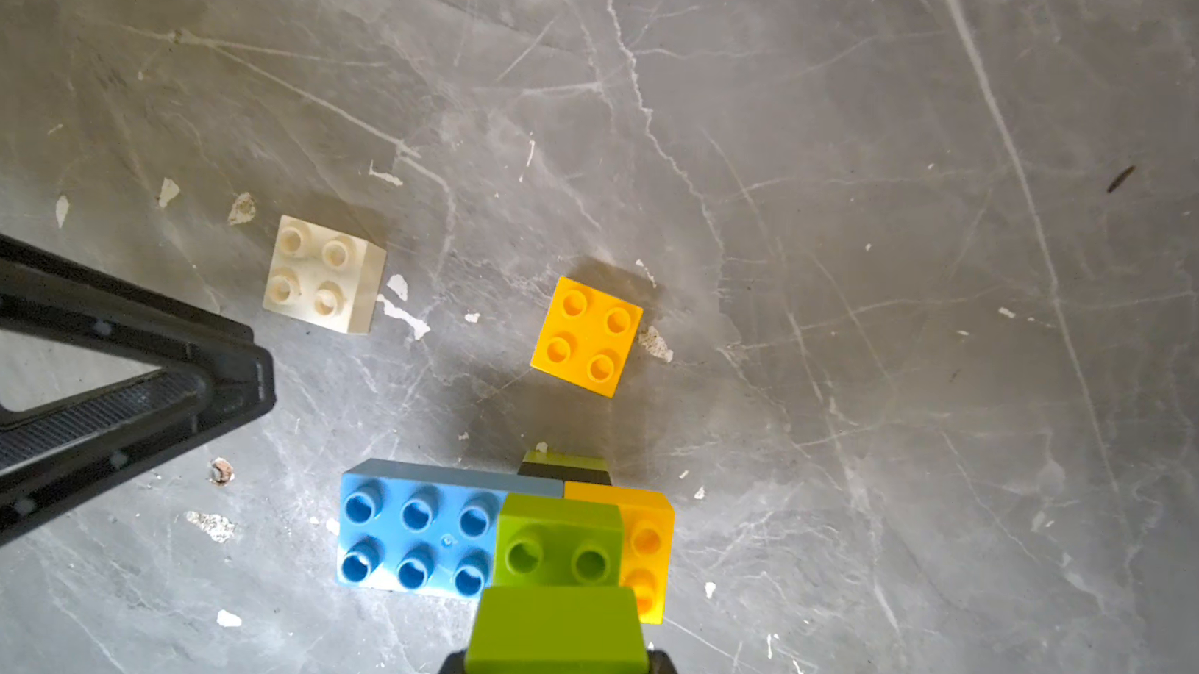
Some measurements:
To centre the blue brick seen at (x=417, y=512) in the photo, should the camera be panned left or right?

Left

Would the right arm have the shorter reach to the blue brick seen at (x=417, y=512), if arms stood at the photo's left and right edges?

No

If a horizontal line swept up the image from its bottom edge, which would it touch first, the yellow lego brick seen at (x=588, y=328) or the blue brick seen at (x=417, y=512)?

The blue brick

